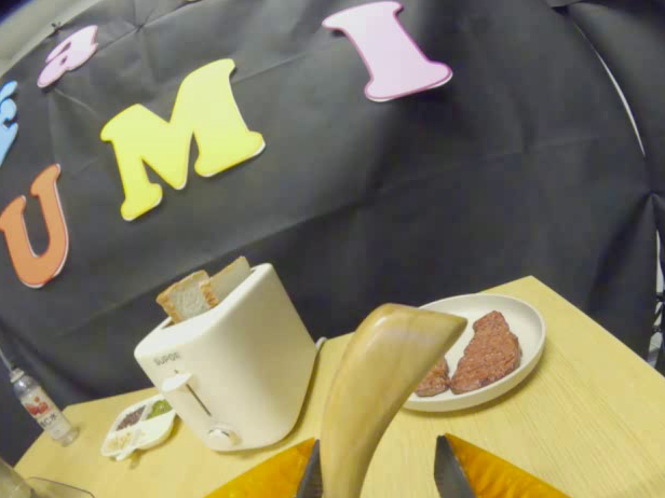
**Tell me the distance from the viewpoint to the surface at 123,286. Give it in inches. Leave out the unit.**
26.2

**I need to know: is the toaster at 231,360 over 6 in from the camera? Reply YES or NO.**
YES

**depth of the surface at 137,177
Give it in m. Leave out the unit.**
0.645

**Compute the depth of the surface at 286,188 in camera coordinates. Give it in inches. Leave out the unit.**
24.3

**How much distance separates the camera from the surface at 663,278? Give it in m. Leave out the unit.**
0.528

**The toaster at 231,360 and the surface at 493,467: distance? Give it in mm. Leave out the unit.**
248

